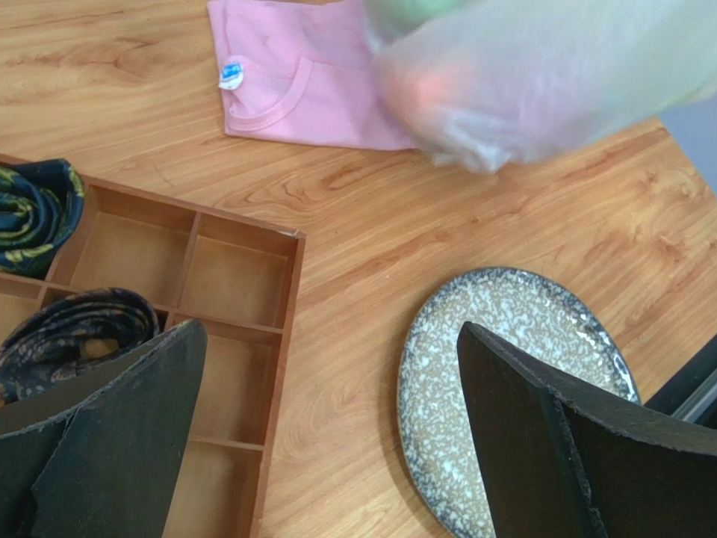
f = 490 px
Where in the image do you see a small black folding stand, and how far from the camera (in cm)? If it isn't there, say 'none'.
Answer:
none
